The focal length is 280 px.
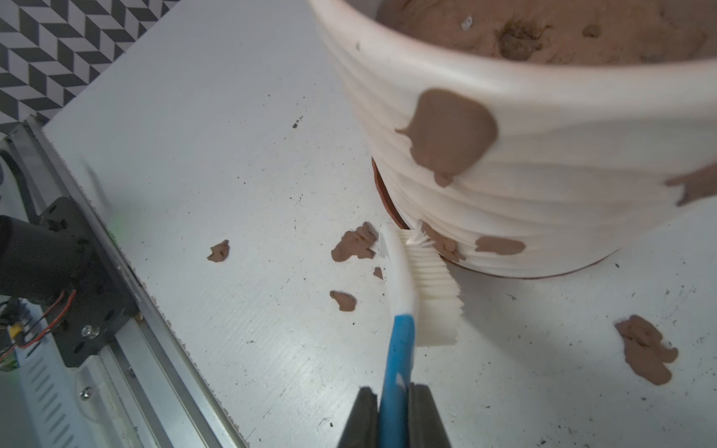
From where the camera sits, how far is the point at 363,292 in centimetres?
22.2

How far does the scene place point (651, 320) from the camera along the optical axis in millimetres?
168

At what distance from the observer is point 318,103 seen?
1.011 ft

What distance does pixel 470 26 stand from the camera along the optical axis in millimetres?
135

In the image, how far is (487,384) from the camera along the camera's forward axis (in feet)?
0.586

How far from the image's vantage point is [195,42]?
40.6cm

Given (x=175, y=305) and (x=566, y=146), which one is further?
(x=175, y=305)

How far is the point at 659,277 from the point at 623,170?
18.1cm

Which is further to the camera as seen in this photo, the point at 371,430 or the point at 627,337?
the point at 627,337

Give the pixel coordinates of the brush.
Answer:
[402,285]

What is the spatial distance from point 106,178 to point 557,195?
44.1 cm

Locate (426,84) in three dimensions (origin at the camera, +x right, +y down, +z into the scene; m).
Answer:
(0.017, -0.031, 0.068)

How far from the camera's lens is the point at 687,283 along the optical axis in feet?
0.558

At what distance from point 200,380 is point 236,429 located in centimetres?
4.8

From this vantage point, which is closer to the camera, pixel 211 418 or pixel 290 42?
pixel 211 418

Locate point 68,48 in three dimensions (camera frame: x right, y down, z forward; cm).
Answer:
(-41.1, -23.2, 43.7)

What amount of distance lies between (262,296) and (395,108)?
0.205 meters

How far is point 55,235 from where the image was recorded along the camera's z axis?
27.4 centimetres
